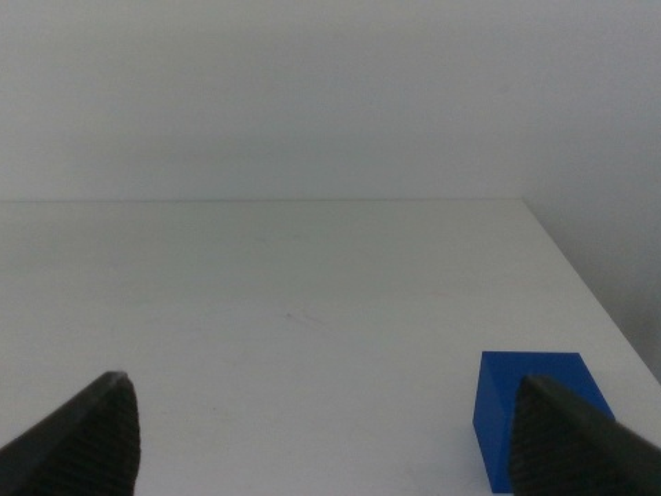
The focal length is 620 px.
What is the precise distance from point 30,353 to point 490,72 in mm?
464

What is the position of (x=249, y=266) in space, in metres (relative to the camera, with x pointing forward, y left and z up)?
(0.522, 0.068, -0.016)

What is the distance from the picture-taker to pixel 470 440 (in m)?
0.35

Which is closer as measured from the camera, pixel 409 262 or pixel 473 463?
pixel 473 463

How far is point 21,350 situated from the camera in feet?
1.36

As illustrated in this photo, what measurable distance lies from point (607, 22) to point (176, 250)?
0.44 meters

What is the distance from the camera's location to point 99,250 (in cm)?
54.0

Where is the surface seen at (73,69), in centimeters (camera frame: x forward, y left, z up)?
(57.9, 24.3, 16.9)

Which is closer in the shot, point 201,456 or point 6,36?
point 201,456

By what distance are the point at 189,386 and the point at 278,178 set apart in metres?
0.30

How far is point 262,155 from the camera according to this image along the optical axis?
2.044 ft

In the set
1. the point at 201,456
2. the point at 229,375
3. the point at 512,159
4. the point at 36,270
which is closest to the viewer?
the point at 201,456

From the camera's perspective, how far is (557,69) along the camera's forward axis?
1.970 ft

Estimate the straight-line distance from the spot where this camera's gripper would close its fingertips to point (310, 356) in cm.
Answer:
30.1

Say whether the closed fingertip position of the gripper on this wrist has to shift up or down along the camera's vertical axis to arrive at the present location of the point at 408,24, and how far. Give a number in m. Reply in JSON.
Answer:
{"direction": "up", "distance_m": 0.236}

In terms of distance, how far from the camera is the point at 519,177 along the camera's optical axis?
2.116 feet

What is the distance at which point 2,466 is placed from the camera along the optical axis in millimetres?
80

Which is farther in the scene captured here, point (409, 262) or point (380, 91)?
point (380, 91)

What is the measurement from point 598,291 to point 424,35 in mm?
344

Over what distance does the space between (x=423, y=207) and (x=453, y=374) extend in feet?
0.88

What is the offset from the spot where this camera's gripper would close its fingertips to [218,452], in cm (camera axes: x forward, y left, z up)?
(22.1, 6.1, -8.1)

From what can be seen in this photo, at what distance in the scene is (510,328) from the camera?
1.476 ft

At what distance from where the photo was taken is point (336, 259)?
53.5cm

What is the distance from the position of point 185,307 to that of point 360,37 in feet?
0.98

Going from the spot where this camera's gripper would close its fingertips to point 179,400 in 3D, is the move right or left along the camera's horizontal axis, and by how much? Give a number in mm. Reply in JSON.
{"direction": "left", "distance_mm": 92}

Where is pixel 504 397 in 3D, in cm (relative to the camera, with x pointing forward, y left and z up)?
(30.5, -8.3, -7.2)

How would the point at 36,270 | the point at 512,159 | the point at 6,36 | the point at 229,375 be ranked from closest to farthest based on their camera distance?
1. the point at 229,375
2. the point at 36,270
3. the point at 6,36
4. the point at 512,159
